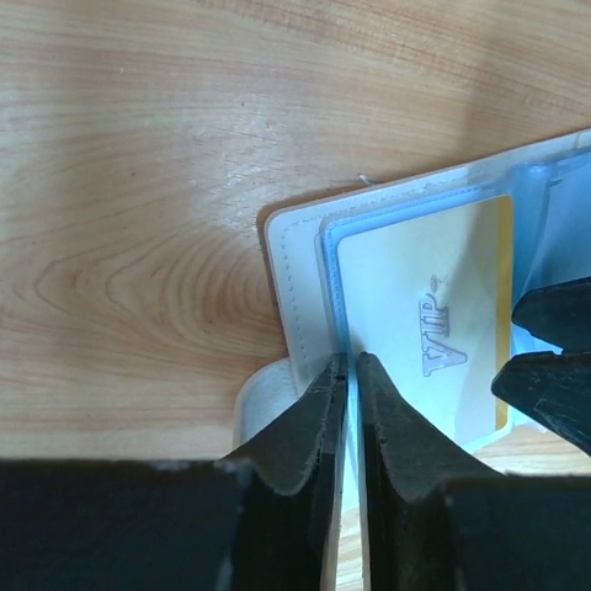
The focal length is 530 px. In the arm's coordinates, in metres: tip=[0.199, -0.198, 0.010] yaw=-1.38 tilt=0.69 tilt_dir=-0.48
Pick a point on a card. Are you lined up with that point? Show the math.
Card: pixel (427, 265)
Spot straight below the gripper: (340, 353)
Offset right in the picture: about 0.025 m
Offset up in the picture: about 0.026 m
Picture right, in the arm's axes = (cos(yaw), sin(yaw)) = (cos(-1.38), sin(-1.38)) = (0.190, -0.982)
Picture up, in the arm's axes = (-sin(yaw), cos(yaw)) = (0.982, 0.190)
Move = offset right * picture right + offset up * picture up = 0.025 * (0.190, -0.982) + 0.026 * (0.982, 0.190) = (0.030, -0.020) m
New position = tip + move = (0.199, -0.198) + (0.030, -0.020) = (0.229, -0.218) m
Distance to move = sqrt(0.030^2 + (-0.020)^2) = 0.036 m
Lined up (within 0.02 m)? 0.036 >= 0.02, so no
